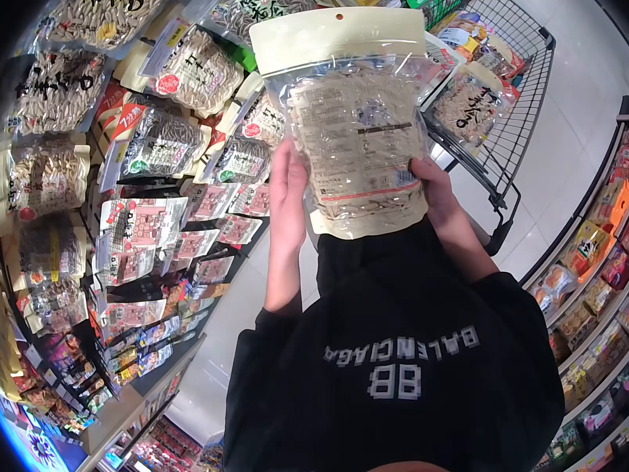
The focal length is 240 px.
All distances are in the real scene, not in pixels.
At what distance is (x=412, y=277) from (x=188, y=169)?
61.2 centimetres

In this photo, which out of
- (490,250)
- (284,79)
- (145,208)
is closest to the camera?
(284,79)

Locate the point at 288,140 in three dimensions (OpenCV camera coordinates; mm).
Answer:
(-32, -116, 277)

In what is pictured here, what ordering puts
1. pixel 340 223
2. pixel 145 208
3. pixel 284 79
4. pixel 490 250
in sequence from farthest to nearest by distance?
pixel 145 208 > pixel 490 250 > pixel 340 223 > pixel 284 79

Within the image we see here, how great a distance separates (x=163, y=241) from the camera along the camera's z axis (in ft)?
1.989

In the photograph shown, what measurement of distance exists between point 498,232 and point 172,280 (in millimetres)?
1283

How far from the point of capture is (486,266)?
316mm

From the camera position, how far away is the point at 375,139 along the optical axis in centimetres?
24.5

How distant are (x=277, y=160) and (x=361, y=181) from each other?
105 mm

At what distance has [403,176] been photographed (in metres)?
0.268

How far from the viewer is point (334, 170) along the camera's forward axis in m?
0.270

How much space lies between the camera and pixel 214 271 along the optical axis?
1.410 metres

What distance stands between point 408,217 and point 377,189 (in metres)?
0.061

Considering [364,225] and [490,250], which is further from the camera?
[490,250]

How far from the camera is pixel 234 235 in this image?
1151 mm

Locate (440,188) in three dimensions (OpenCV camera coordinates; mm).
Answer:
(162, -63, 277)

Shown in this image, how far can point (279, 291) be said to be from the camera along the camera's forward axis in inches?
13.58

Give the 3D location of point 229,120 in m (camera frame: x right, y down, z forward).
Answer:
(-0.232, -0.313, 0.570)

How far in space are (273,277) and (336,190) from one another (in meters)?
0.148

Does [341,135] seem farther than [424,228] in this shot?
No

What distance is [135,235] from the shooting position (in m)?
0.516

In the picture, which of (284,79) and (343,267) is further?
(343,267)

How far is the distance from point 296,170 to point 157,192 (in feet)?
1.661
